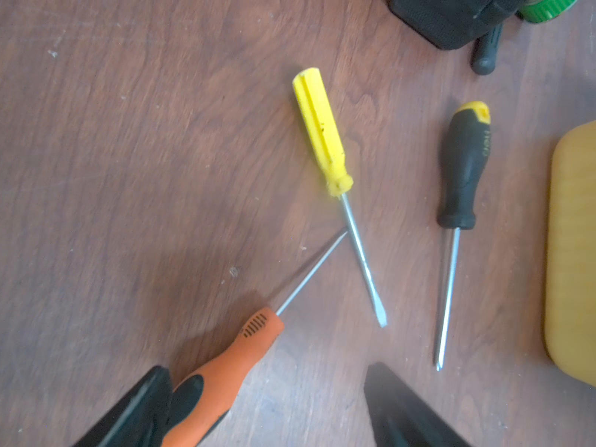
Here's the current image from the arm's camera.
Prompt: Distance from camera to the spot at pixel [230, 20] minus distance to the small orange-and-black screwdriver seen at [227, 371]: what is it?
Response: About 2.4cm further away.

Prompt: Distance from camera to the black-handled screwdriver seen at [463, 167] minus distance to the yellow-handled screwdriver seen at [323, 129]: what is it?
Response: About 4.8cm further away.

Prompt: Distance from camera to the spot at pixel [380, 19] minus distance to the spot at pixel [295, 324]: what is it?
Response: About 3.7cm further away.

